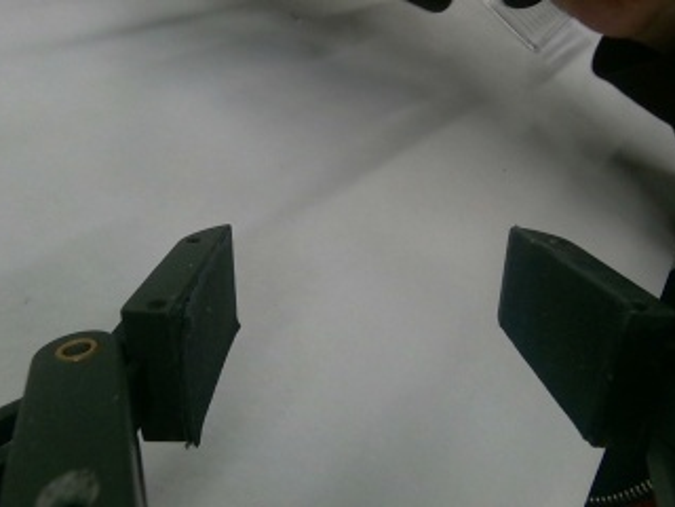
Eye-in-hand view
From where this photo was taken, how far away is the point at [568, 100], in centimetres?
32.5 centimetres.
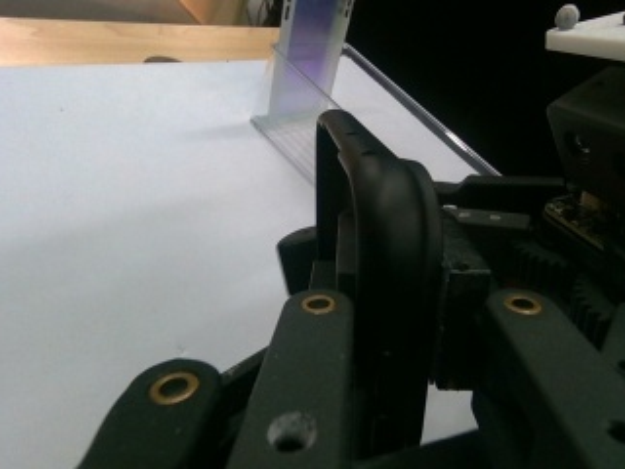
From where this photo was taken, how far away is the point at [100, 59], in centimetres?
40.0 centimetres.
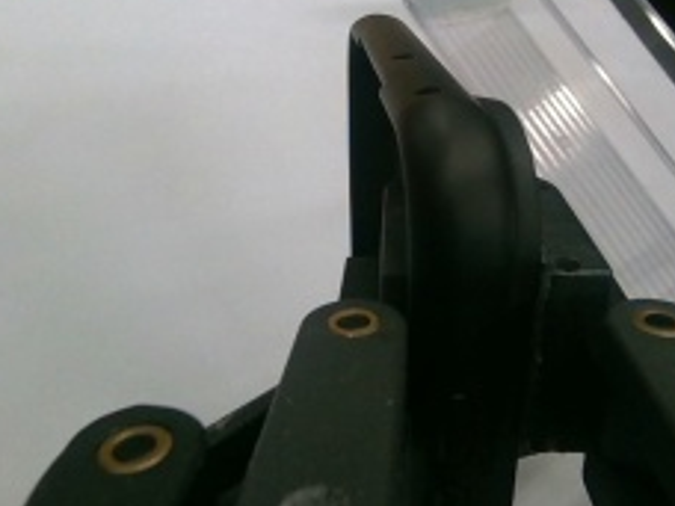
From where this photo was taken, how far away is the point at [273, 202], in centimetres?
27.0 centimetres.
